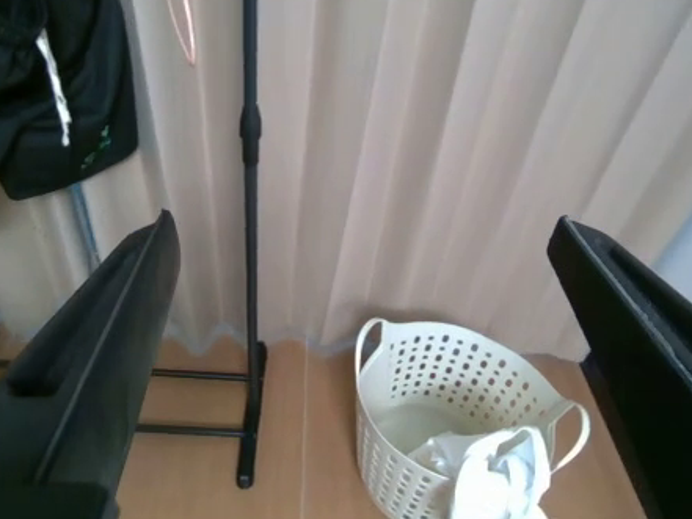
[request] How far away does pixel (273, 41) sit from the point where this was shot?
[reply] about 35.0 inches
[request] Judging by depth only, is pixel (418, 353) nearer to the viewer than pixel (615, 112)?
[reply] no
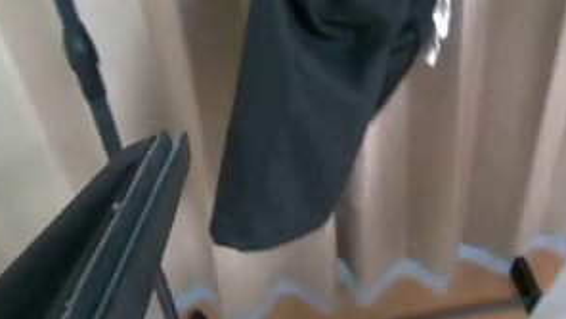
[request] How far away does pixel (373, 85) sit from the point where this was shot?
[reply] about 27.9 inches
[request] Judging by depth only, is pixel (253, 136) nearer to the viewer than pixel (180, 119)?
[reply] yes
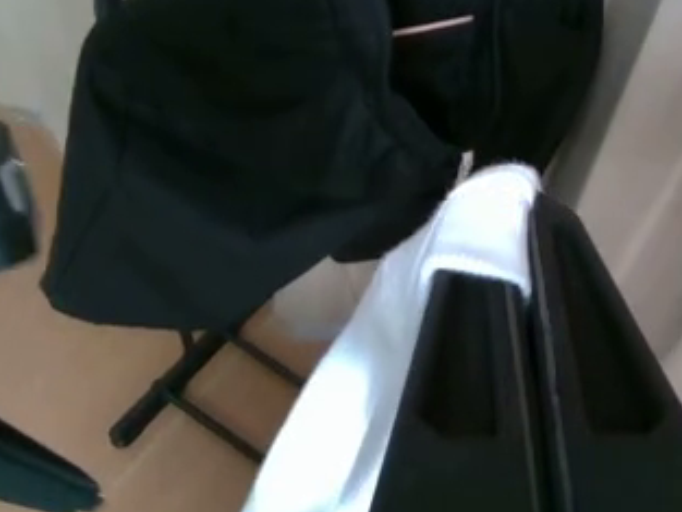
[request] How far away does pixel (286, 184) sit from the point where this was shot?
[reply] about 23.1 inches
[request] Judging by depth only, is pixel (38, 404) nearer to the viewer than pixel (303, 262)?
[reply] no
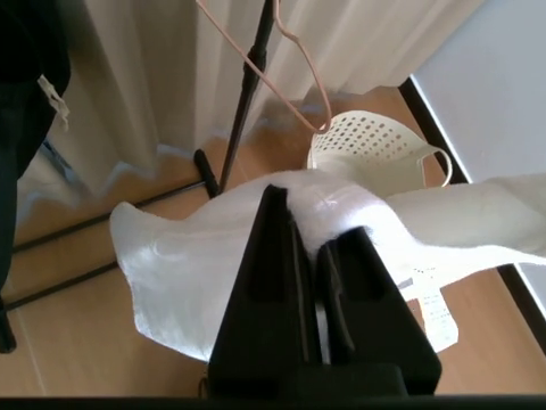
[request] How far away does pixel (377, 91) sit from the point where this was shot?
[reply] about 64.9 inches
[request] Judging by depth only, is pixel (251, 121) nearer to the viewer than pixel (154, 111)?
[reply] no
